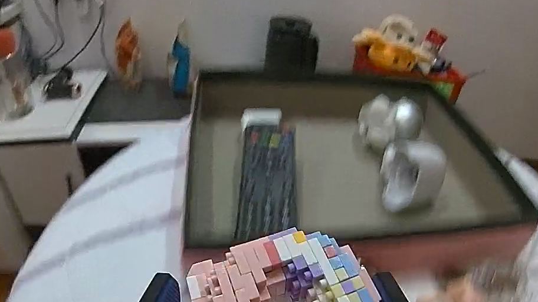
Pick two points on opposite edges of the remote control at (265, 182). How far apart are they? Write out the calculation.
Physical size ≈ 4.3 cm
Edge pixels: (240, 182), (295, 184)
Size in the image = √((295 - 240)² + (184 - 182)²) = 55 px
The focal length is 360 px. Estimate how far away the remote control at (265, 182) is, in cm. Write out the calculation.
Distance = focal length × physical size / size in the image = 360 × 4.3 / 55 = 28.1 cm
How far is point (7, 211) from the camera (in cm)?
92.1
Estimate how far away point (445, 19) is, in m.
1.10
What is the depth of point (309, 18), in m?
1.08
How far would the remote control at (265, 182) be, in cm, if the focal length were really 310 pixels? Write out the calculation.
Distance = focal length × physical size / size in the image = 310 × 4.3 / 55 = 24.2 cm
